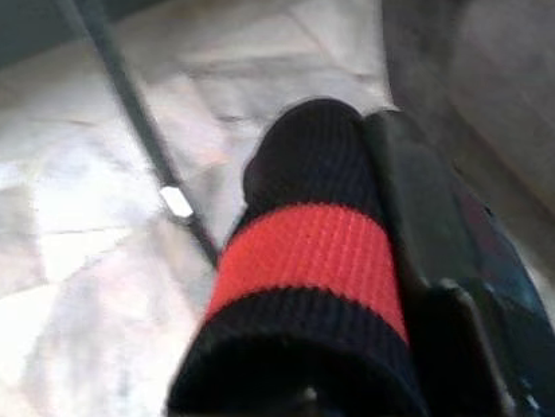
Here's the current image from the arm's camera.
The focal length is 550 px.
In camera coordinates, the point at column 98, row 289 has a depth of 91.3 cm.
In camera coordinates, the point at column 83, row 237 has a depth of 97.4 cm.
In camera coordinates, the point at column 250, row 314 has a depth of 7.6 cm.
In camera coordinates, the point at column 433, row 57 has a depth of 70.7 cm.
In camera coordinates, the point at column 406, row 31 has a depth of 75.7 cm.
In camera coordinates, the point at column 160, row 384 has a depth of 81.4 cm.
